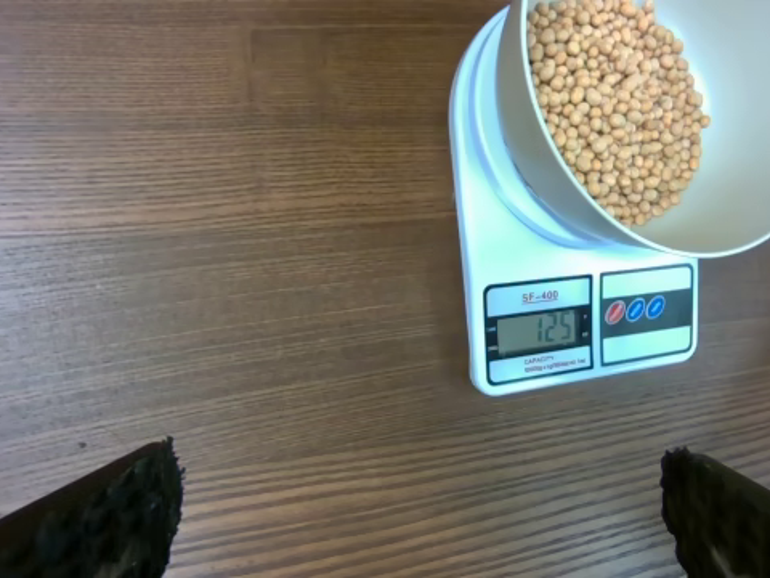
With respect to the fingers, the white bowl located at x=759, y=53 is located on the right.
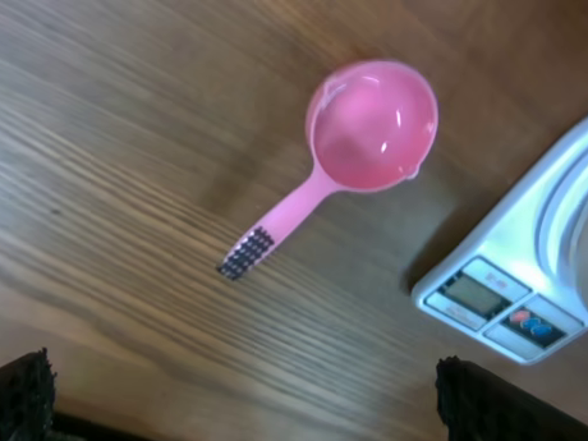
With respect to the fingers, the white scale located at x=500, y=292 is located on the right.
